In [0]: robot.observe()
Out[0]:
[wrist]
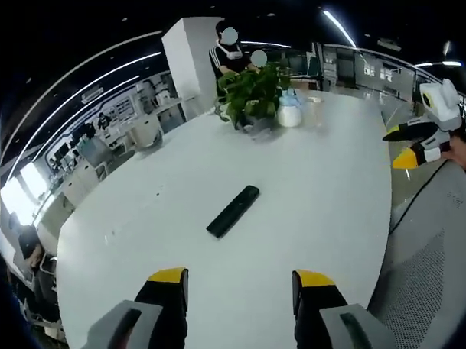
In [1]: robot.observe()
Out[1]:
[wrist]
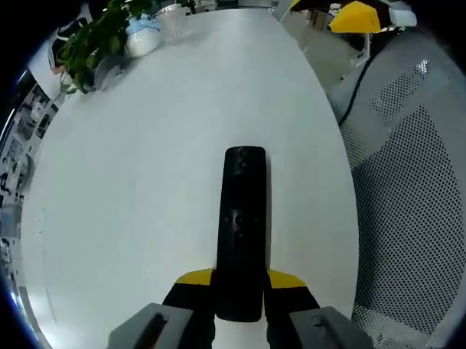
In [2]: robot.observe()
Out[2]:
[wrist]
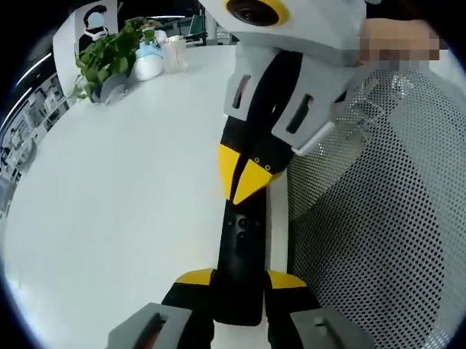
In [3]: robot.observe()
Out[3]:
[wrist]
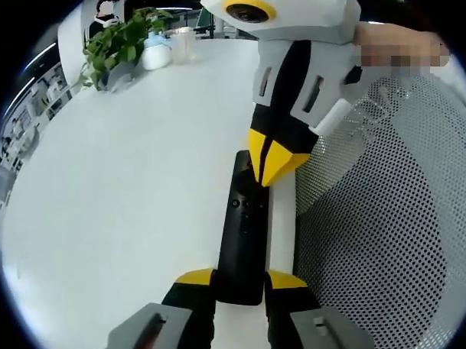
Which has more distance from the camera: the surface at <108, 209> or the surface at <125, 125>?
surface at <125, 125>

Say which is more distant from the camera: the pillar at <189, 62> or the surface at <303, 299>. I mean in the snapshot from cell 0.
pillar at <189, 62>

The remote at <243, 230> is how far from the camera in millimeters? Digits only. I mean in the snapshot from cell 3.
137

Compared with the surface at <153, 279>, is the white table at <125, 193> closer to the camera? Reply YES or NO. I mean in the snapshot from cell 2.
NO.

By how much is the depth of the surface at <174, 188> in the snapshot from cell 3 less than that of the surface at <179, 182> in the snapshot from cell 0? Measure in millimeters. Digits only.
329

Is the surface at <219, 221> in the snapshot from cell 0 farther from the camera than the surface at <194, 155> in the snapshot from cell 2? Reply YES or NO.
YES.

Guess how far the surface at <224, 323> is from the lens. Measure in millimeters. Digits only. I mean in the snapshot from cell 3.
92

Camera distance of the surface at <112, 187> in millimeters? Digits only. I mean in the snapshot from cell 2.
173

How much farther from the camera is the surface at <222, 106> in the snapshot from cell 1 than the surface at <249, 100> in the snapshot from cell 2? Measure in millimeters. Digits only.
86

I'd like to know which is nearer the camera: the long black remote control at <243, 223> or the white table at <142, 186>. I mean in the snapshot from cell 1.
long black remote control

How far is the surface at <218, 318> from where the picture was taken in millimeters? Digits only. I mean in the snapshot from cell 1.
102

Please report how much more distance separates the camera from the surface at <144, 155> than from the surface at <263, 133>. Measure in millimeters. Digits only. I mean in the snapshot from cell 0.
220

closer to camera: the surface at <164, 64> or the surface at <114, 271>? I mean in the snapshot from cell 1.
surface at <114, 271>

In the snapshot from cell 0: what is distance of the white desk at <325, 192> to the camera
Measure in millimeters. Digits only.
326

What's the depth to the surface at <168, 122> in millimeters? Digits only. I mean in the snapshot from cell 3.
236

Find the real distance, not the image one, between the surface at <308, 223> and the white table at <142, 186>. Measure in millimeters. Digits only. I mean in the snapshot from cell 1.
178

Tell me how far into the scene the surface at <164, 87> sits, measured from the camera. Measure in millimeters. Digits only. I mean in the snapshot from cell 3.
324

